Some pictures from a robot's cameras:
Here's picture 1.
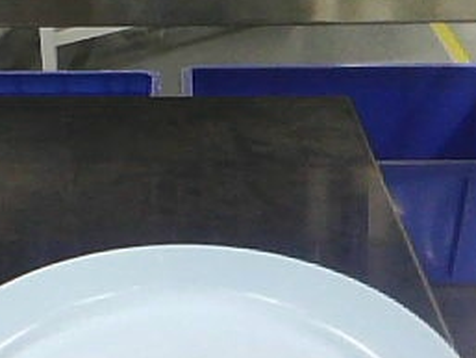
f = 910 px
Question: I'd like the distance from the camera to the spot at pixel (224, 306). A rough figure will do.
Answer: 356 millimeters

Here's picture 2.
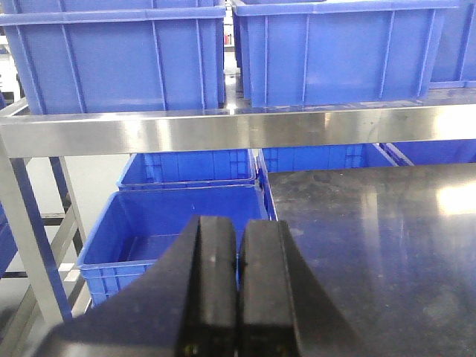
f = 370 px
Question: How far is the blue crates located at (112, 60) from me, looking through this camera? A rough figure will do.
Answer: 581 millimeters

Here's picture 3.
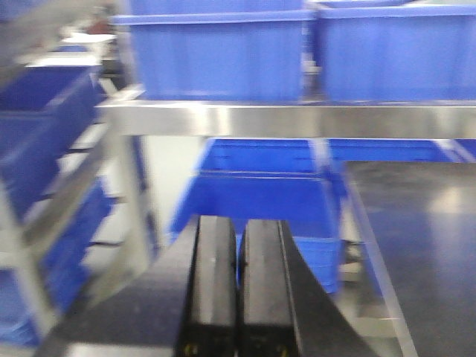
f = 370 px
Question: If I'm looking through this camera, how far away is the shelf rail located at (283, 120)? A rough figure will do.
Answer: 686 millimeters

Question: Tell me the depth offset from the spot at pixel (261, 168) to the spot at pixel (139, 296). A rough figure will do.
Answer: -1186 millimeters

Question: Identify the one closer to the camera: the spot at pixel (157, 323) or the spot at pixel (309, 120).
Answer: the spot at pixel (157, 323)

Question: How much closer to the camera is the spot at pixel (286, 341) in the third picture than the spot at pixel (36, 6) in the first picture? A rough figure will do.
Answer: 471 millimeters

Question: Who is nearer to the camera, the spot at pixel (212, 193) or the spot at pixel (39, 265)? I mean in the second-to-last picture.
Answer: the spot at pixel (39, 265)

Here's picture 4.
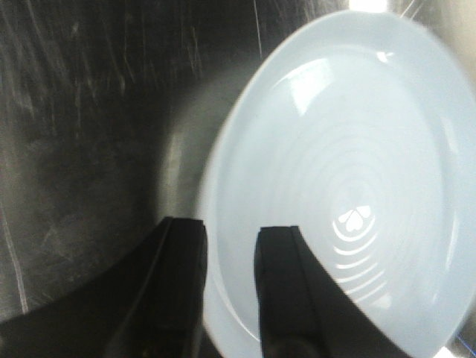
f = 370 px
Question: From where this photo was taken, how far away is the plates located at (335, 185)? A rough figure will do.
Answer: 199 millimeters

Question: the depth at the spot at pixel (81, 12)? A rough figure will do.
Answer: 154 millimeters

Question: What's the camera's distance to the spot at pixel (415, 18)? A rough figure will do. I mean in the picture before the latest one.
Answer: 617 millimeters

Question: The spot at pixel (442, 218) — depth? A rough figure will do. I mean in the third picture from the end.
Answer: 478 millimeters

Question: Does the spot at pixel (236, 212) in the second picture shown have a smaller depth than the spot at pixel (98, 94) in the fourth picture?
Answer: no

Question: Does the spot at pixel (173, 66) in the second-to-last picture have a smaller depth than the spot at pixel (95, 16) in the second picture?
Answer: no

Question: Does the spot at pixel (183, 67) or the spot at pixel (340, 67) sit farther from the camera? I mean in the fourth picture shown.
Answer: the spot at pixel (340, 67)

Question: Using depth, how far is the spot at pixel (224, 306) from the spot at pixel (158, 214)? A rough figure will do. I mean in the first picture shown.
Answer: 94 millimeters

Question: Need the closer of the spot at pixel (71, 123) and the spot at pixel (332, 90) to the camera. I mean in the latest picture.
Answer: the spot at pixel (71, 123)

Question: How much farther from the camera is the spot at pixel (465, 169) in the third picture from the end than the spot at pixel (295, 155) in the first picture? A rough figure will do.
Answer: 92 millimeters

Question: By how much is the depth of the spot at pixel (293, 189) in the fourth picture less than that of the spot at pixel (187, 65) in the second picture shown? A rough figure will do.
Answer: 399 millimeters

